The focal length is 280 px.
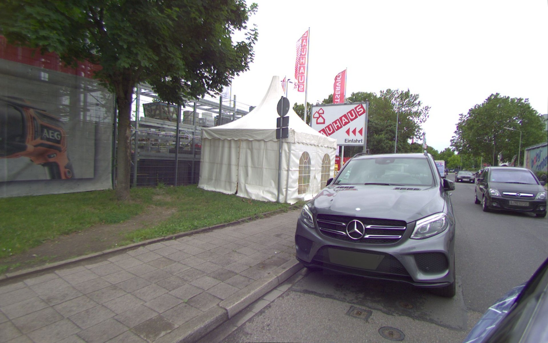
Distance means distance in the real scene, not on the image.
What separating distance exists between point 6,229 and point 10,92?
14.2ft

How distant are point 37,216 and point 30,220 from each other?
10.7 inches

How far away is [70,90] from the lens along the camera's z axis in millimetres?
8075

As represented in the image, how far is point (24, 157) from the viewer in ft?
23.9

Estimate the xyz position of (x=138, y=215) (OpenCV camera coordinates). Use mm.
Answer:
(-2970, 1025, 6366)

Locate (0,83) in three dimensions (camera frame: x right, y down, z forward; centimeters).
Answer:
(-651, -197, 682)

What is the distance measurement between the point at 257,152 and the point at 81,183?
5451 mm

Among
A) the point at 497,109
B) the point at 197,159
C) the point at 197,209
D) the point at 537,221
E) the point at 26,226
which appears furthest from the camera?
the point at 497,109

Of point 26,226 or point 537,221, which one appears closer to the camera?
point 26,226

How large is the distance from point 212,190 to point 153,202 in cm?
270

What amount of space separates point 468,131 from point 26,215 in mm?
90600

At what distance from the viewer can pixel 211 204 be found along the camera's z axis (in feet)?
25.6

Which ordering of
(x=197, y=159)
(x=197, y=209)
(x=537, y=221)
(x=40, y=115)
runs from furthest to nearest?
(x=197, y=159) > (x=537, y=221) > (x=40, y=115) > (x=197, y=209)

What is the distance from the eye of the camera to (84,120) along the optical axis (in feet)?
27.7

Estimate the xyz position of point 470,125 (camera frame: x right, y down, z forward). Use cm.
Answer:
(5444, -1131, 7707)

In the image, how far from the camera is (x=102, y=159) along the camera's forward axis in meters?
8.96

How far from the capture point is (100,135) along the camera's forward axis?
29.1ft

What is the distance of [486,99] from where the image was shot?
76344 mm

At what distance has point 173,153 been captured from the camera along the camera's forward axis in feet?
38.2

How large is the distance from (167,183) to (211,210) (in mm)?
5498

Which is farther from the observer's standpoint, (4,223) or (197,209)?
(197,209)

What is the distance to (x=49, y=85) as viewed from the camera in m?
7.64

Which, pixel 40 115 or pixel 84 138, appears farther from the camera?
pixel 84 138
